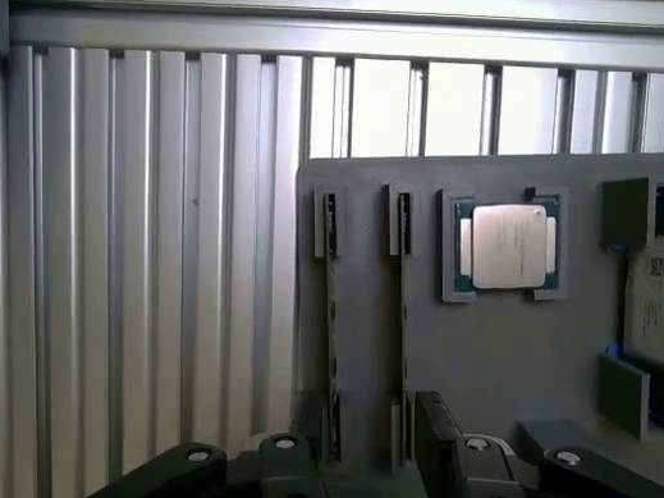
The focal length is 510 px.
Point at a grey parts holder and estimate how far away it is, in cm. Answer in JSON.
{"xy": [509, 357], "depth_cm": 26.9}
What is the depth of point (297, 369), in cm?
27.8
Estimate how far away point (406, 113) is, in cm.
26.6
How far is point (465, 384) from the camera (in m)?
0.269
